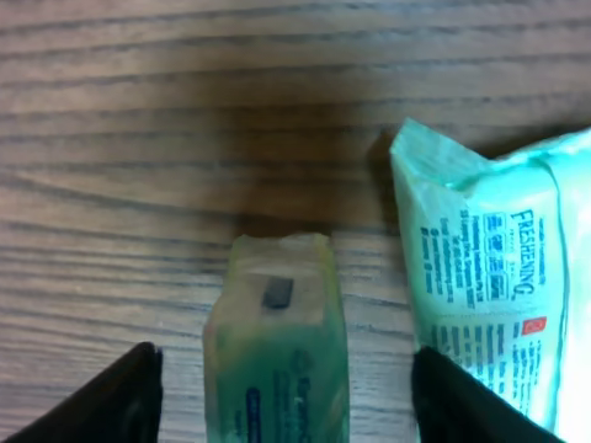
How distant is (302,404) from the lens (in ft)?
0.235

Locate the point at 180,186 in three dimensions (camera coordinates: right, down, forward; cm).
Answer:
(-3.2, -1.0, 11.1)

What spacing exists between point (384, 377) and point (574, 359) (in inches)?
2.10

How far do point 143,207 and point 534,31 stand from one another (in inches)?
4.38

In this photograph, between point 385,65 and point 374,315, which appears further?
point 374,315

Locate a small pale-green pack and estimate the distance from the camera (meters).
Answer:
(276, 326), 0.071 meters

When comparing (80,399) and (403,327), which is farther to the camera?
(403,327)

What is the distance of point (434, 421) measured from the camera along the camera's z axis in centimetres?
8.3

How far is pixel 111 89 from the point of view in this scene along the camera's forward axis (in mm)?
104

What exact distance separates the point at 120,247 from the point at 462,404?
0.097 metres

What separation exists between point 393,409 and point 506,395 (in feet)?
0.135

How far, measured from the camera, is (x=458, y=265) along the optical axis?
0.087 metres

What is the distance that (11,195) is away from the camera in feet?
0.376

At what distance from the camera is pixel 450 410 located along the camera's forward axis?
0.240 ft

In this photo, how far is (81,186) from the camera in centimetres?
11.3

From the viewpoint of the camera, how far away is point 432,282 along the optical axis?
91mm

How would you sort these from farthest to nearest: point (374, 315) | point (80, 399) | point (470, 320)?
point (374, 315)
point (470, 320)
point (80, 399)

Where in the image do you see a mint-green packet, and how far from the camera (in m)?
(525,271), 0.084 m

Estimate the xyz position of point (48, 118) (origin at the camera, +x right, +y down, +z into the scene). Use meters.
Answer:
(-0.067, -0.028, 0.108)
